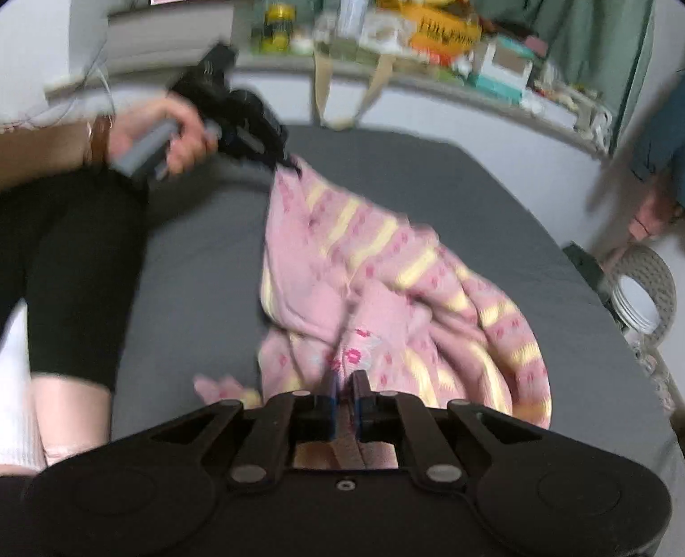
Question: So how far is the cluttered shelf located at column 430, row 43 from the grey bed sheet located at column 475, row 187?
1. 66 centimetres 2. 106 centimetres
Answer: 1

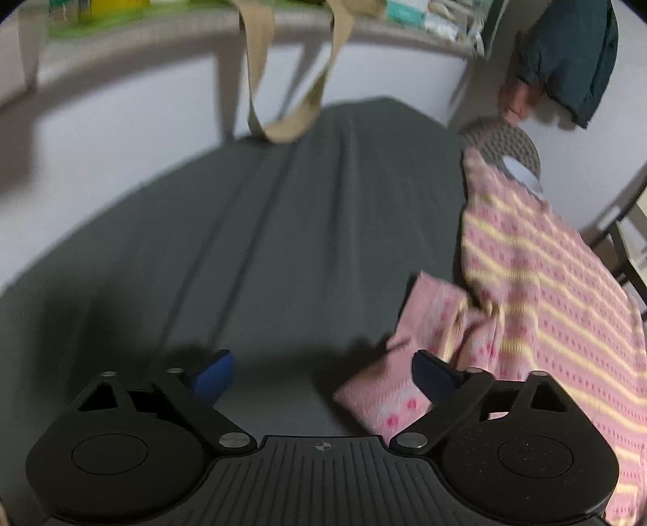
Question: So how far is the surface at column 453, row 79 from the surface at column 265, row 74?
1. 11 centimetres 2. 48 centimetres 3. 23 centimetres 4. 98 centimetres
Answer: 4

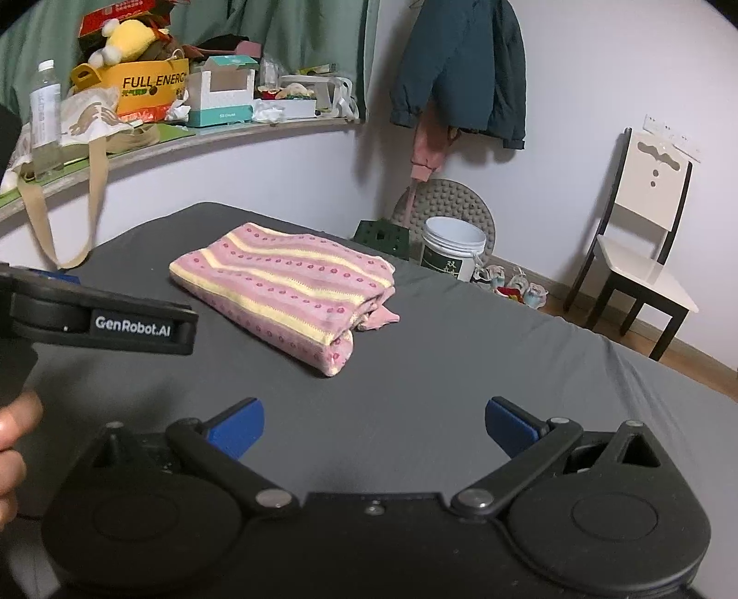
Question: So how far is the garment located at column 286, row 290 from the surface at column 244, row 89?
1. 70 centimetres 2. 125 centimetres
Answer: 1

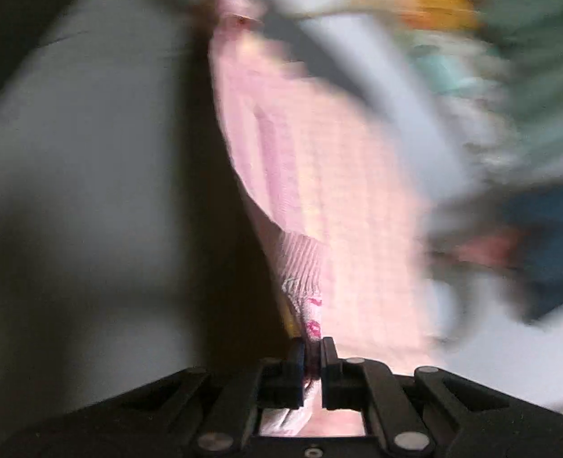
Question: So how far is the surface at column 551, row 177 from the surface at column 156, row 75?
1. 270 centimetres 2. 95 centimetres 3. 160 centimetres 4. 456 centimetres
Answer: 3

